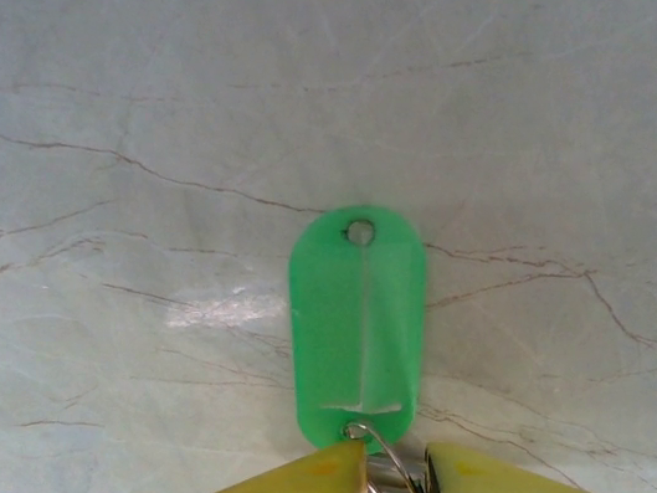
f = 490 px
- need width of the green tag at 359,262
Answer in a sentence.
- That'd be about 0.02 metres.
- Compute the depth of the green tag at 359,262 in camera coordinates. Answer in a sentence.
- That's 0.08 metres.
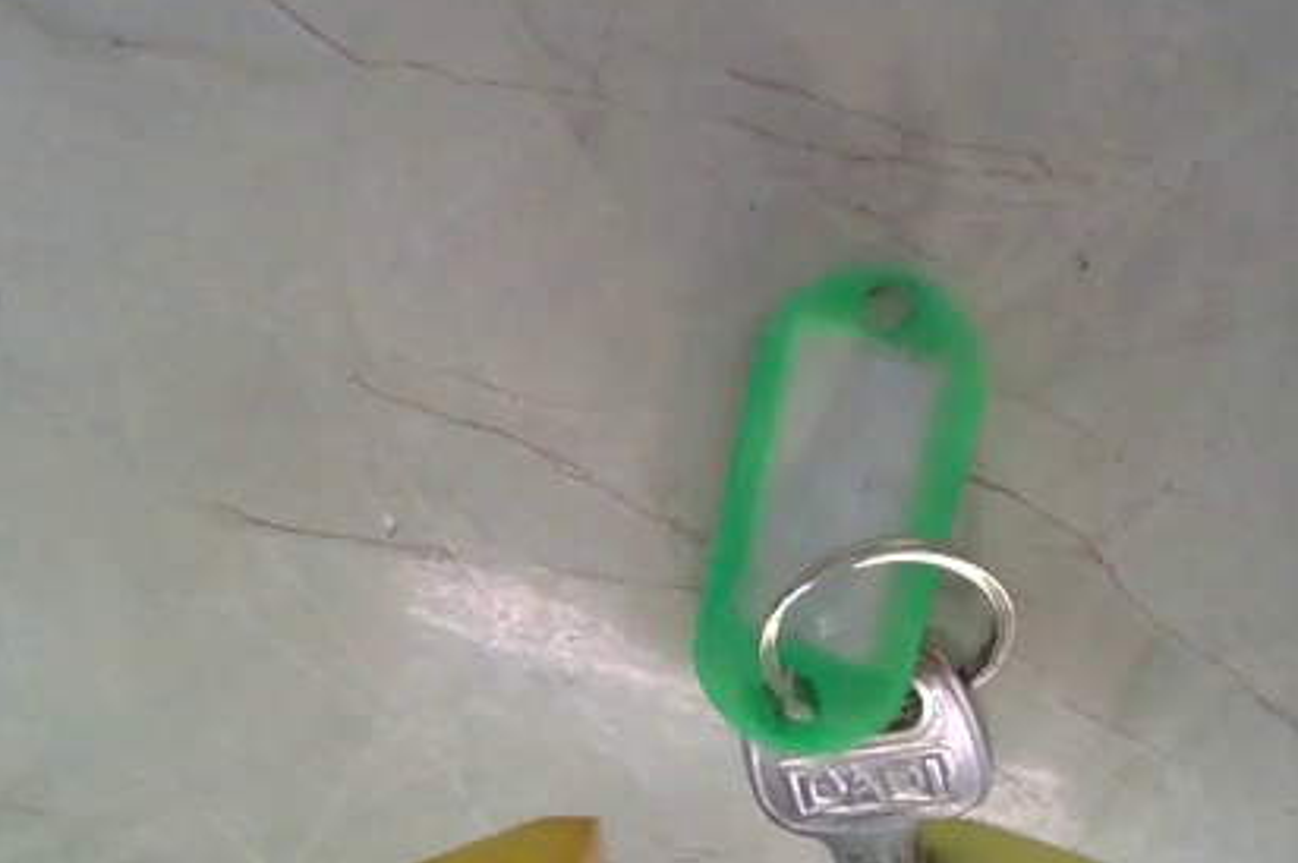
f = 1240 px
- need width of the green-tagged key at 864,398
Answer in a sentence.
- That'd be about 0.02 metres.
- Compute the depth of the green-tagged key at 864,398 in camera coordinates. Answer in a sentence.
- That's 0.12 metres.
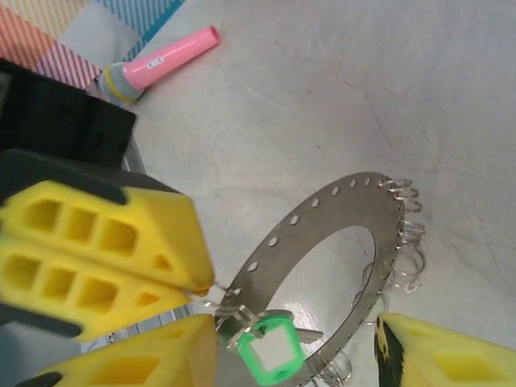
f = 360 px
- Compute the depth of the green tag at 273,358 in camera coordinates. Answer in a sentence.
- That's 0.12 metres.
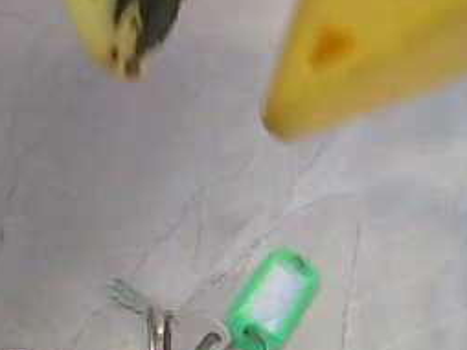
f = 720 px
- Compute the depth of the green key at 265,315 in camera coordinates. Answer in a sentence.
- That's 0.27 metres.
